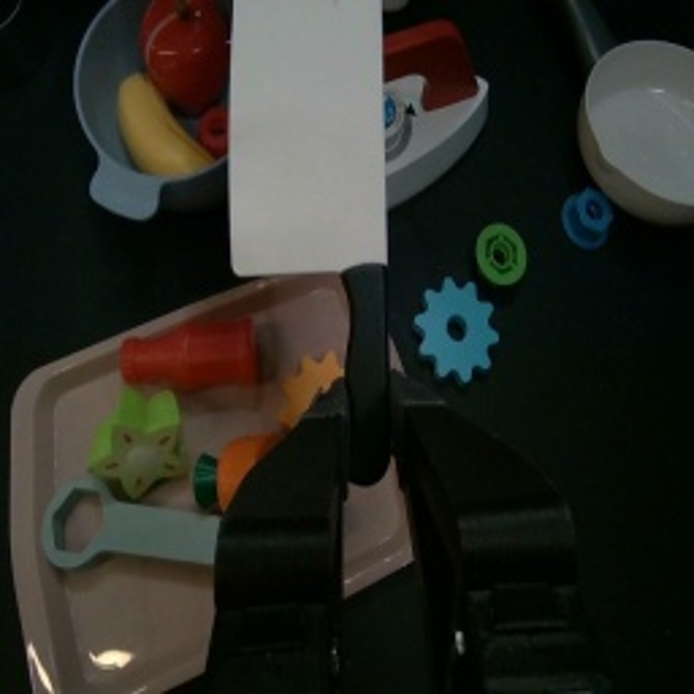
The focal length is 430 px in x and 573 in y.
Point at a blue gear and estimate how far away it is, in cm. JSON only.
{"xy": [454, 326], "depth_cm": 29.2}
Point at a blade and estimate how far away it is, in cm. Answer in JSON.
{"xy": [307, 164], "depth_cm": 11.8}
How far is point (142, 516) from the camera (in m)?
0.234
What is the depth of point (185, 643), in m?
0.233
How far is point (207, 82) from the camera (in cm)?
29.5
